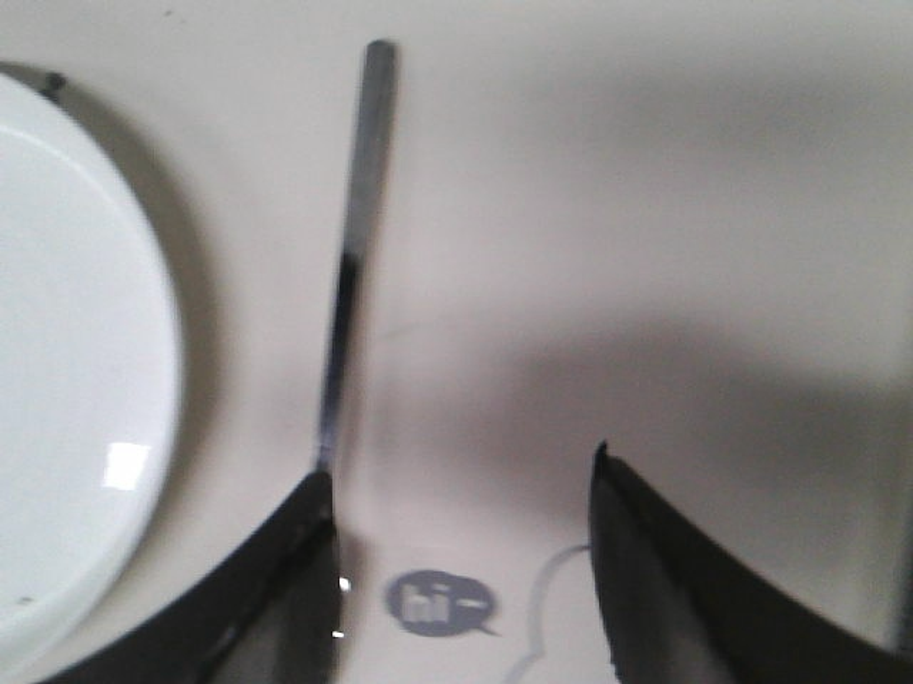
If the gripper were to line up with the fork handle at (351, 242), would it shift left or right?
left

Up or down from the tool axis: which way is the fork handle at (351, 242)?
up

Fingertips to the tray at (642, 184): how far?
11.0cm

